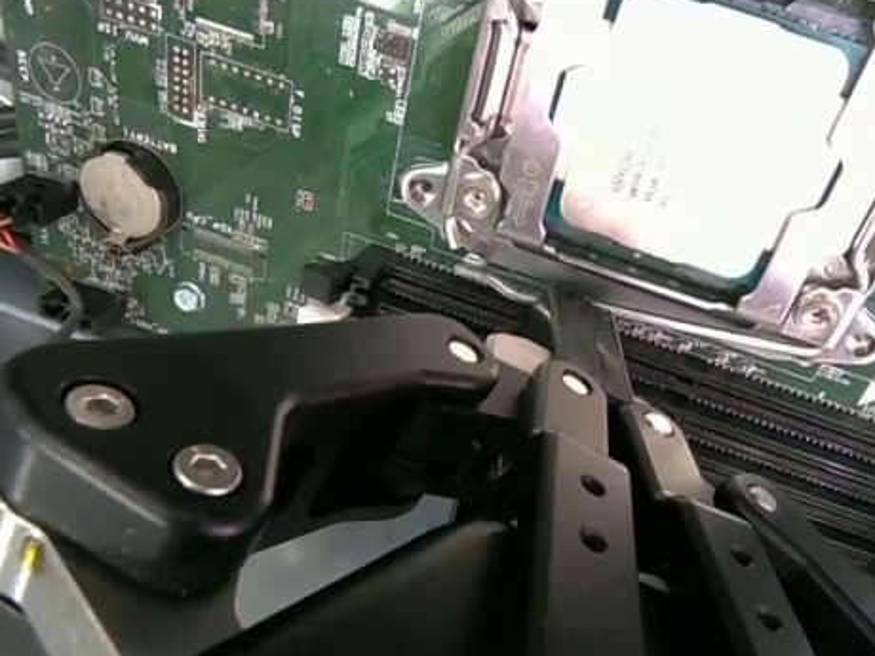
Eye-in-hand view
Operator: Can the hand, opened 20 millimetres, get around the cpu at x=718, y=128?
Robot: no
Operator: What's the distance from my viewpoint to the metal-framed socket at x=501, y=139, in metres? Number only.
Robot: 0.141
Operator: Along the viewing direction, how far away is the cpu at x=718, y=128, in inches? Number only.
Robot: 5.1
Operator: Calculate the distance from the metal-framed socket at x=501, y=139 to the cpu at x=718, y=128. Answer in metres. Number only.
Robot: 0.039
